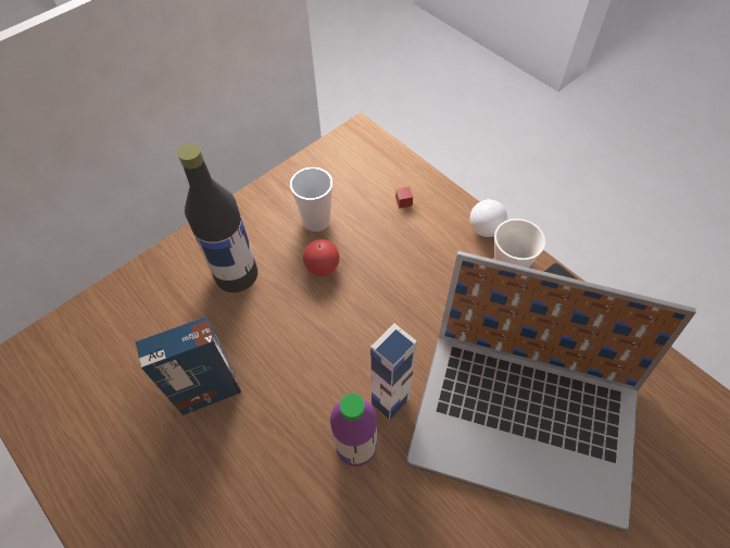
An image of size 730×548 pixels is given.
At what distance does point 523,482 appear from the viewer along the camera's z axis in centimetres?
80.1

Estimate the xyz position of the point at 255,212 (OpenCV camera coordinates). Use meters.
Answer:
(-0.205, -0.115, 1.080)

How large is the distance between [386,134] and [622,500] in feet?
2.580

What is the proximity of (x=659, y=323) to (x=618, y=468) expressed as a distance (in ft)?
0.714

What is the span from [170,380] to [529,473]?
51.5cm

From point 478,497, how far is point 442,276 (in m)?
0.366

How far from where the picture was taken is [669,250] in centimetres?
195.6

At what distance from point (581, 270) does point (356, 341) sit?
124.1 centimetres

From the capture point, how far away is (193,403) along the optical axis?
0.856 m

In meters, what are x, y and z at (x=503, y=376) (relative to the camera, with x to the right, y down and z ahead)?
(0.214, 0.159, 0.884)

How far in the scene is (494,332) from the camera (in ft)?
2.860

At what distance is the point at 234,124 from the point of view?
1.226 meters

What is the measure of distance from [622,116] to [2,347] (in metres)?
2.261

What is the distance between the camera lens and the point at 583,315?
79.2 cm

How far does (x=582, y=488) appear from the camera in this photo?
0.795 metres

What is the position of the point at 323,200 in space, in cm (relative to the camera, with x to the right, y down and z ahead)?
(-7.1, -12.5, 97.4)

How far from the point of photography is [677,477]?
0.812 m

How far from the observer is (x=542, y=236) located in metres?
0.945
